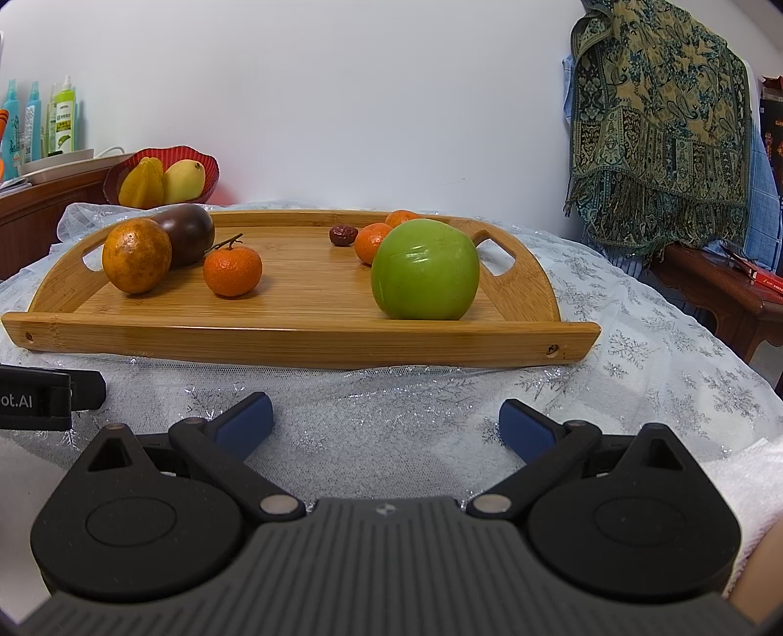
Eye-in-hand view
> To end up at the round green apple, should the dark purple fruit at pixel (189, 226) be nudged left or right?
right
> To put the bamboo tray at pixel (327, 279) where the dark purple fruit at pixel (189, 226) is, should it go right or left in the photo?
left
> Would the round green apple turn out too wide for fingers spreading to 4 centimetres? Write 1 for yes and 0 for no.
1
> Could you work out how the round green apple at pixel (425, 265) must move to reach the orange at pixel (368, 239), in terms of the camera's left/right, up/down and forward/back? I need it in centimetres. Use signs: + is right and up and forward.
[-3.3, +3.4, +10.3]
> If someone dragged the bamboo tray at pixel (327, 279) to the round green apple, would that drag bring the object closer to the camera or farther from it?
closer
